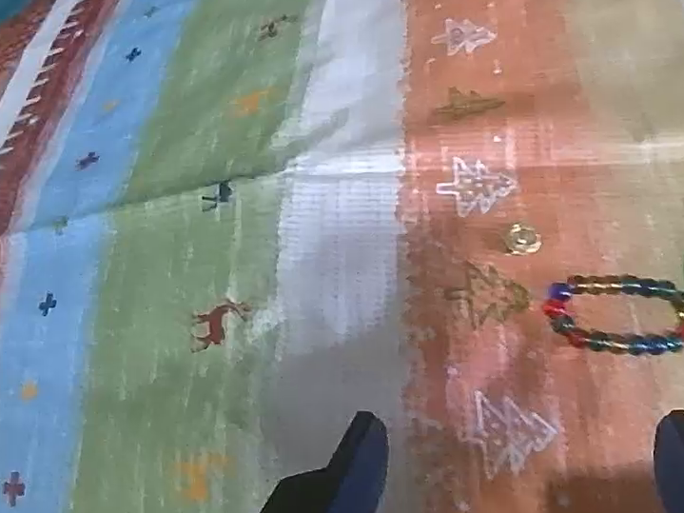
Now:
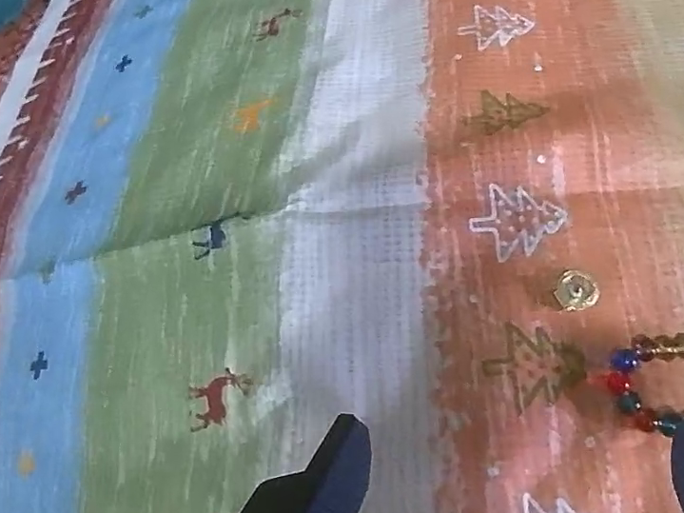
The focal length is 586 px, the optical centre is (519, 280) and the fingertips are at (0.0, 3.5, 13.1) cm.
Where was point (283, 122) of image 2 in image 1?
[281, 108]
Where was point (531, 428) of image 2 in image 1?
[484, 341]
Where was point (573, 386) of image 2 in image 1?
[518, 312]
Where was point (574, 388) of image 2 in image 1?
[519, 313]
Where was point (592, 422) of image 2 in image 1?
[533, 339]
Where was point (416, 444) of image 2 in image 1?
[388, 353]
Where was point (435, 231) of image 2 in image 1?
[408, 192]
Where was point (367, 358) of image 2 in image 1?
[350, 287]
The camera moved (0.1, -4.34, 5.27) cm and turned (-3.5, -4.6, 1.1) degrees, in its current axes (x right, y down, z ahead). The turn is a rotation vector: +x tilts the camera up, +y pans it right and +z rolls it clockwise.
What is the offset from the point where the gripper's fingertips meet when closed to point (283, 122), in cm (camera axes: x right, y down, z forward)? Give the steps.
Match in image 1: (281, 108)
Lens distortion: too large to triangulate
Depth by eye ≈ 28.9 cm
Right of the camera ≈ -12.7 cm
Down from the camera ≈ -8.5 cm
Offset = (right, down, depth) − fingertips = (-12.7, -8.5, 28.9) − (0.0, 3.5, 13.1) = (-12.7, -12.0, 15.8) cm
Between the fingers? no
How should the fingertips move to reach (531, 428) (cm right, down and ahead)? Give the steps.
Match in image 1: (484, 341)
Lens distortion: small
Corrected for the turn = (484, 341) rotated by (3.5, 4.6, -1.1) degrees = (532, 305)
Parallax in y = 305 − 428 = -123 px
Pixels from centre = 305 − 280 = 25 px
Depth = (focal length × move down − pixels from centre × move ahead) / parallax = (586 × (-4.34) − 25 × 5.27) / (-123) = (-2543.24 − 131.75) / (-123) = -2674.99 / (-123) = 21.7 cm
Right of the camera = (x − centre x) × depth / focal length = (531 − 519) × 21.7 / 586 = 0.4 cm
Down from the camera = (y − centre y) × depth / focal length = (428 − 280) × 21.7 / 586 = 5.5 cm
Offset = (right, down, depth) − fingertips = (0.4, 5.5, 21.7) − (0.0, 3.5, 13.1) = (0.4, 2.0, 8.6) cm
Between the fingers? no
